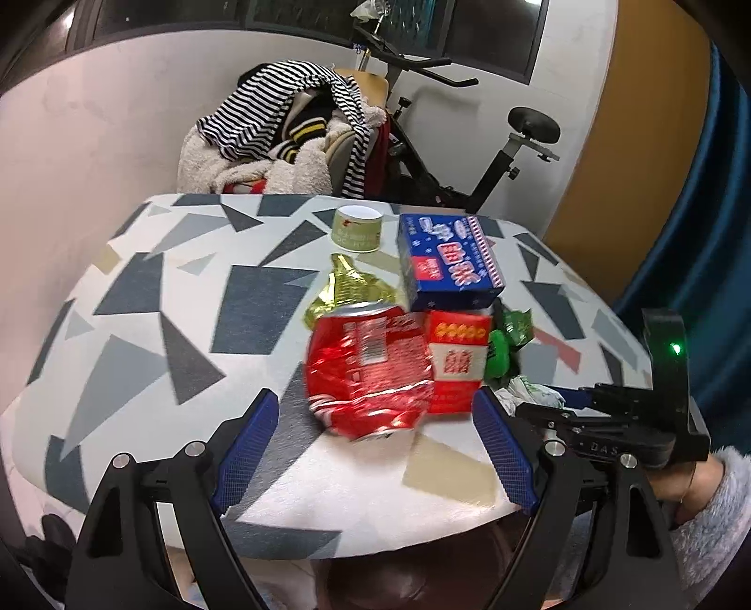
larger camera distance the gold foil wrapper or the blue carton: The gold foil wrapper
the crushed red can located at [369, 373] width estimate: 3.9 inches
